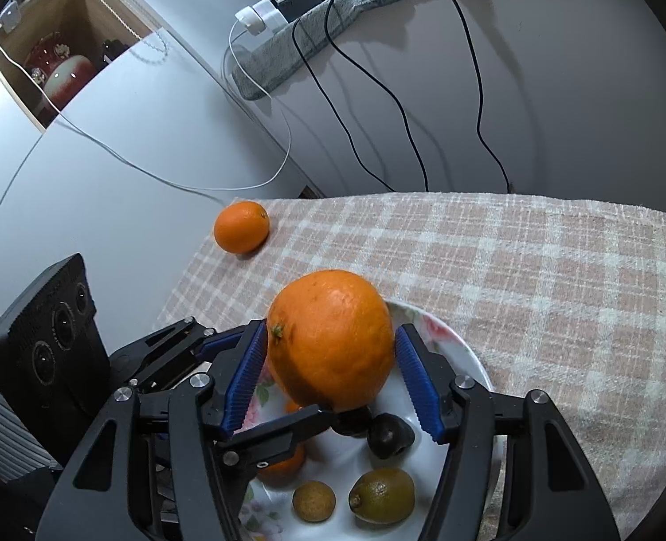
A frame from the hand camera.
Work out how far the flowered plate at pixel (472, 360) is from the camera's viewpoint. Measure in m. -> ~0.108 meters
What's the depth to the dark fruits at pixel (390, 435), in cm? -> ~11.6 centimeters
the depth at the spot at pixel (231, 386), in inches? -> ~3.0 inches
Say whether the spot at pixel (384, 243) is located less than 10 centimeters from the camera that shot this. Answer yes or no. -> no
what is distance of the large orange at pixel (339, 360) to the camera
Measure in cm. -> ~10.5 centimeters
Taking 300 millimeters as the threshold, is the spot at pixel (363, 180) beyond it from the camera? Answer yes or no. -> yes
